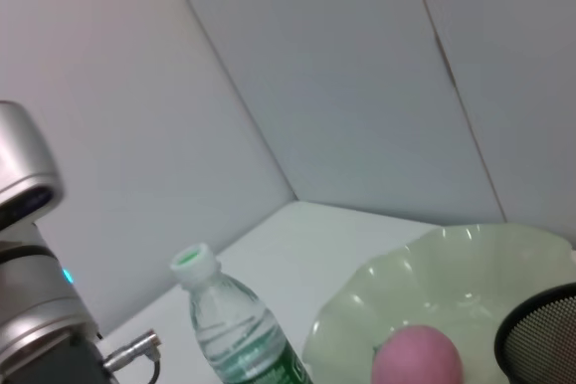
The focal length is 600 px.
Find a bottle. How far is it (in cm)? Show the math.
Location: (251, 365)
Opposite edges: (213, 368), (280, 326)
Apparent size = √((280 − 213)² + (368 − 326)²) = 79 px
Real size ≈ 5.8 cm
Depth = focal length × real size / apparent size = 600 × 5.8 / 79 = 44.1 cm
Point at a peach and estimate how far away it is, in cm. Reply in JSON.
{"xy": [418, 369], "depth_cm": 41.4}
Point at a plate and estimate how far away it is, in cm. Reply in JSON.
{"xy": [473, 298], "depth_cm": 51.7}
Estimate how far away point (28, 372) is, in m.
0.329
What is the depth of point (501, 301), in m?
0.499
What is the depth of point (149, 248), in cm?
87.8
